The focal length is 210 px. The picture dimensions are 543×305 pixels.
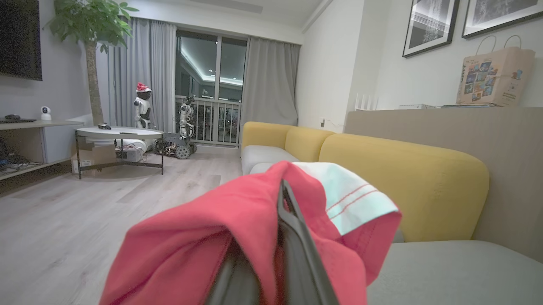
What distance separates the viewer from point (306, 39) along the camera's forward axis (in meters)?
3.617

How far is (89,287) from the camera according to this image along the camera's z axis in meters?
0.819

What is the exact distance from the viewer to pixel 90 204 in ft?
4.910

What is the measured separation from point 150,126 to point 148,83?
27.18 inches

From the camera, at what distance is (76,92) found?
243.9 cm

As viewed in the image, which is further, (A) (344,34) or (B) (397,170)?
(A) (344,34)

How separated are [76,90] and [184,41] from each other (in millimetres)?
1983

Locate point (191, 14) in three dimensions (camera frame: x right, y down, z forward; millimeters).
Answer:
(-1325, -2280, 3464)

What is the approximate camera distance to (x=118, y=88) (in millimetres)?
3225

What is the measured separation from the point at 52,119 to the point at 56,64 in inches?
23.05

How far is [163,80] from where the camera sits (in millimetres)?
3546

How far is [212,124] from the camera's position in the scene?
4.040 m

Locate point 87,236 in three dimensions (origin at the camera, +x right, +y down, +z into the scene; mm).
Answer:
(-1009, 463, 1133)

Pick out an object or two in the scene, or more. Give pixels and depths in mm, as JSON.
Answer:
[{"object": "round table", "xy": [119, 133], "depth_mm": 2033}]

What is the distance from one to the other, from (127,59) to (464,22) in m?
4.011

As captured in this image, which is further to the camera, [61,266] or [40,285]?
[61,266]

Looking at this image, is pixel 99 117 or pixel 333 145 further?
pixel 99 117

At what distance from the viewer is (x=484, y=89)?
0.982 m
